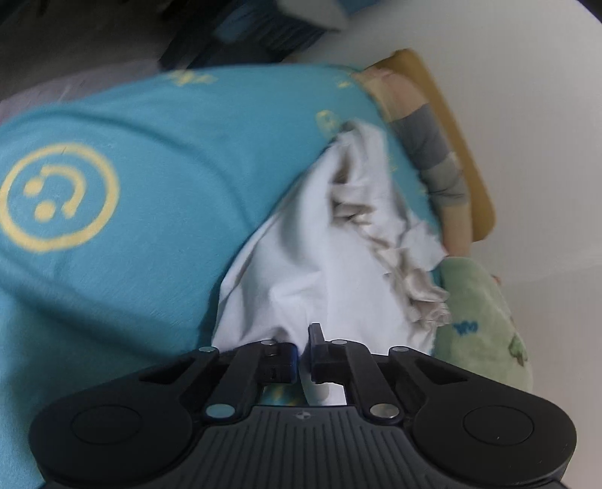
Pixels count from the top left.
> Would the spot at pixel x=523, y=324 be more than 40 cm from the camera in this shot? Answer yes or no.
Yes
> Do you think the spot at pixel x=455, y=115 or the spot at pixel x=500, y=217 is closer to the camera? Answer in a sentence.
That's the spot at pixel x=455, y=115.
> distance camera the spot at pixel x=488, y=66
Tell me briefly.
71.5 cm, roughly.
> Could you estimate how far the spot at pixel x=119, y=173 is from the camera? Answer in a sentence.
It's 14.1 cm away.
> Which is more close to camera, the spot at pixel x=192, y=116 or the spot at pixel x=513, y=186? Answer in a sentence.
The spot at pixel x=192, y=116 is in front.
